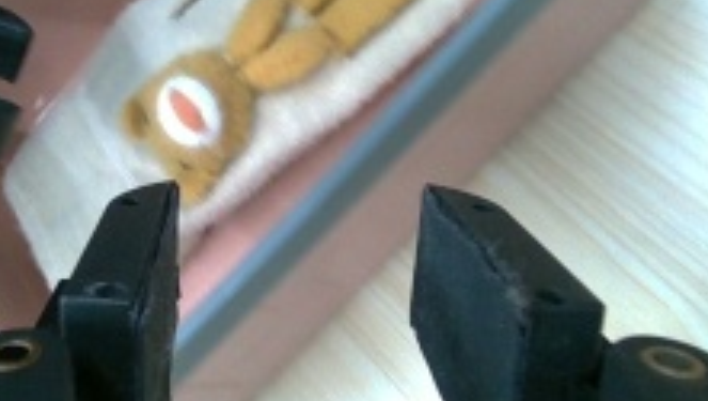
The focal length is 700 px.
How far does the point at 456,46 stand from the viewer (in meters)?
0.154

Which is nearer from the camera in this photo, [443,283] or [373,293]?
[443,283]

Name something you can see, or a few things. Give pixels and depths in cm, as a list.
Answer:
- gloves (273,43): 22.7 cm

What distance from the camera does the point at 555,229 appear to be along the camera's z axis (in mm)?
228

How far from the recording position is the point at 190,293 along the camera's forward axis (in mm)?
262

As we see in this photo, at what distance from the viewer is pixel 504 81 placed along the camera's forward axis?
19.7 cm

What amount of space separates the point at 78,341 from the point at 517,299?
45mm

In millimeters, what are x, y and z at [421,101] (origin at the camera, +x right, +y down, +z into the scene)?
(14, -22, 156)

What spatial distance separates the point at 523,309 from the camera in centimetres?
7.5

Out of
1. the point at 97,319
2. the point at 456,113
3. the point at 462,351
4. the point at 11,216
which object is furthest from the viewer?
the point at 11,216

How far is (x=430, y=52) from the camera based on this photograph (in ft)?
0.803

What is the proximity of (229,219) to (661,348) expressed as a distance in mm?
200

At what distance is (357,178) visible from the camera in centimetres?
16.0

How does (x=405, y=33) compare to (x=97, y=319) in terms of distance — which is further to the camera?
(x=405, y=33)

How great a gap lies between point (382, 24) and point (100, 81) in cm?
10.4

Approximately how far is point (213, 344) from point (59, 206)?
0.375 feet

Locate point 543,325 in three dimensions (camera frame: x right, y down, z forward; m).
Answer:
(0.018, 0.012, 0.074)

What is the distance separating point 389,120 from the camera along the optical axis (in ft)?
0.510
